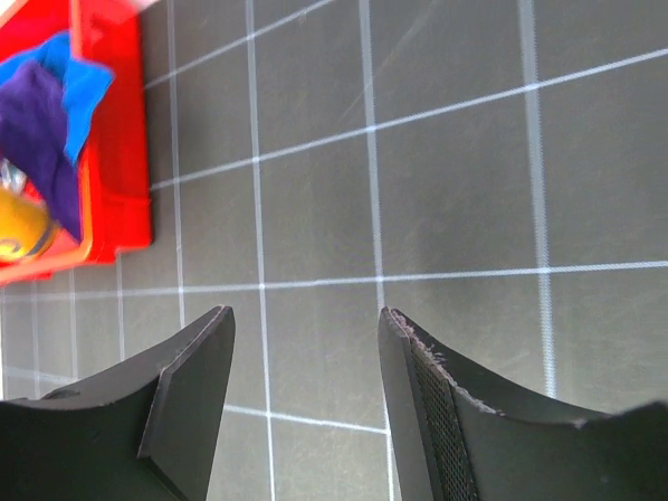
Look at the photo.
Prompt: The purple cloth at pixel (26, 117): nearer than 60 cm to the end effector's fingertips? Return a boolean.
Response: true

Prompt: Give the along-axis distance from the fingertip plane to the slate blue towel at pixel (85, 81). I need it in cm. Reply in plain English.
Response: Around 28.0 cm to go.

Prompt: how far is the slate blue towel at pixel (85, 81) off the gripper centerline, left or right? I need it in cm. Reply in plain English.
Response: Maybe 19.4 cm to the left.

